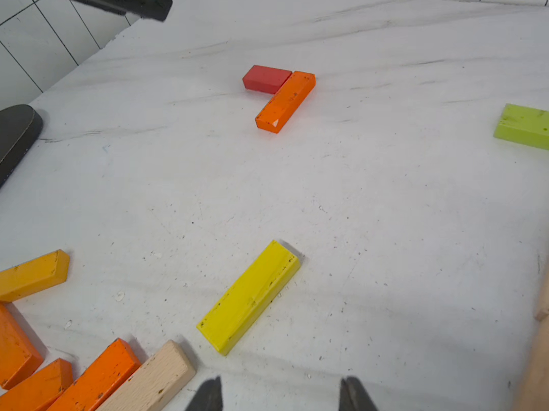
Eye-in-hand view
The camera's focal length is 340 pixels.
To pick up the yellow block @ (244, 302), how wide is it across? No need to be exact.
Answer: about 0.03 meters
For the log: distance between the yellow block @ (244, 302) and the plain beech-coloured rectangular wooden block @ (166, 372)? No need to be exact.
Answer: about 0.07 meters
